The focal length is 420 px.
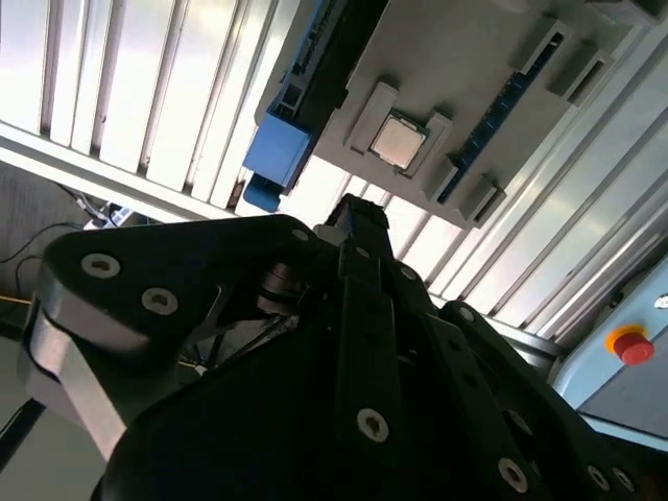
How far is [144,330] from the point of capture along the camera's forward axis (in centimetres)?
6.9

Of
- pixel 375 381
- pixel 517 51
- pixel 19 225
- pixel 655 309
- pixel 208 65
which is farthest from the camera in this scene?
pixel 19 225

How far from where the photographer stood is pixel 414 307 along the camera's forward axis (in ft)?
0.367

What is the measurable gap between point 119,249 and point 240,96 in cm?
26.7

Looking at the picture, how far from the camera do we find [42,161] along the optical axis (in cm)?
34.9

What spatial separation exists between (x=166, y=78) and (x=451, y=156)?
22.9 centimetres

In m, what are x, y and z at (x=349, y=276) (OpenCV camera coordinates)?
(0.004, 0.007, 0.106)

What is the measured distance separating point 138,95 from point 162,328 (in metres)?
0.308

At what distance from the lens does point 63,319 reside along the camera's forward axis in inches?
2.81

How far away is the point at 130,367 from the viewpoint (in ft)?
0.237

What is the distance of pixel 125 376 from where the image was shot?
7.1 cm

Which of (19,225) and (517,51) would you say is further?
(19,225)

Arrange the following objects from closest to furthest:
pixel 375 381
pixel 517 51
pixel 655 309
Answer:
1. pixel 375 381
2. pixel 517 51
3. pixel 655 309

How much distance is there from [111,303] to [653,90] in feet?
1.272

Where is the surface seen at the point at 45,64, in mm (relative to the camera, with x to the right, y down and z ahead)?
(-217, -140, 310)

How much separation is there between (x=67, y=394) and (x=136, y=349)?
2.6cm

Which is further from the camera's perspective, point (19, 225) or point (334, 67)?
point (19, 225)

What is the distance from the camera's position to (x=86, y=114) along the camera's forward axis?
33.0cm

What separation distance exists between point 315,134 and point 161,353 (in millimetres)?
125

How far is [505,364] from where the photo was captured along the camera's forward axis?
0.104 metres

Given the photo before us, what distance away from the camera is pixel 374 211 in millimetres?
159

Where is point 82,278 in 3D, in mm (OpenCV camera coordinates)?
(-44, 5, 72)
